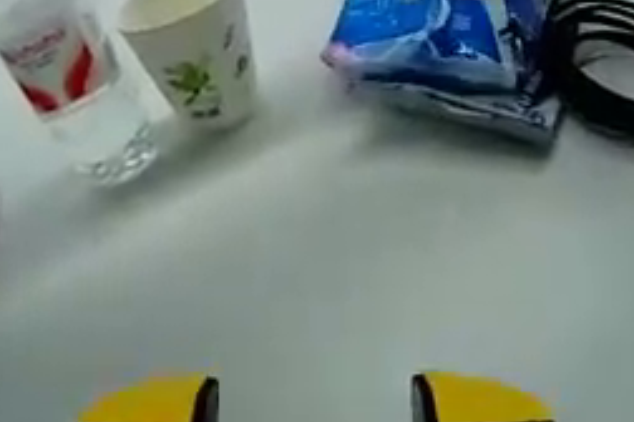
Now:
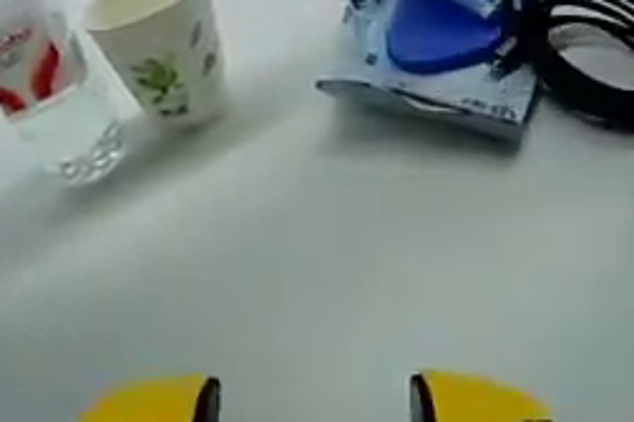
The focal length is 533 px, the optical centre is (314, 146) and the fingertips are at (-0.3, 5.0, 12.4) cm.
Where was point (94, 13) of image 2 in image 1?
[127, 15]
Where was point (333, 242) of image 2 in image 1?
[361, 244]
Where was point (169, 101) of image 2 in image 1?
[201, 103]
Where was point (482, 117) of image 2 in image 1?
[512, 120]
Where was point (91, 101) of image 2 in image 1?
[123, 102]
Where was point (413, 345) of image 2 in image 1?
[429, 349]
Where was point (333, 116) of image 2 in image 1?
[363, 119]
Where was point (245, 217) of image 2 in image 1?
[275, 218]
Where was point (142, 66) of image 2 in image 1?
[174, 68]
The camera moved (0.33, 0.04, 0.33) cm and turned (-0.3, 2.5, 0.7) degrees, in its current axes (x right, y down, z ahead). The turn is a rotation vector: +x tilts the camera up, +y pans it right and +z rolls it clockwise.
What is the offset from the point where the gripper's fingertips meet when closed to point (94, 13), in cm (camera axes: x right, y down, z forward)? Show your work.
Match in image 1: (127, 15)
Lens distortion: too large to triangulate
Depth by eye ≈ 27.0 cm
Right of the camera ≈ -12.2 cm
Down from the camera ≈ -7.3 cm
From the fingertips = (right, down, depth) - fingertips = (-12.2, -7.3, 27.0) - (-0.3, 5.0, 12.4) = (-11.9, -12.3, 14.6) cm
If I closed now, would that point be between the fingertips? no
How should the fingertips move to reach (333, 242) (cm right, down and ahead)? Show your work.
Match in image 1: (361, 244)
Lens distortion: small
Corrected for the turn = (361, 244) rotated by (0.3, -2.5, -0.7) degrees = (339, 240)
Shift in x = 339 - 333 = 6 px, too small to triangulate
Depth by eye ≈ 22.9 cm
Right of the camera = (x - centre x) · depth / focal length = (333 - 314) · 22.9 / 533 = 0.8 cm
Down from the camera = (y - centre y) · depth / focal length = (242 - 146) · 22.9 / 533 = 4.1 cm
From the fingertips = (right, down, depth) - fingertips = (0.8, 4.1, 22.9) - (-0.3, 5.0, 12.4) = (1.1, -0.9, 10.5) cm
If I closed now, would that point be between the fingertips? no
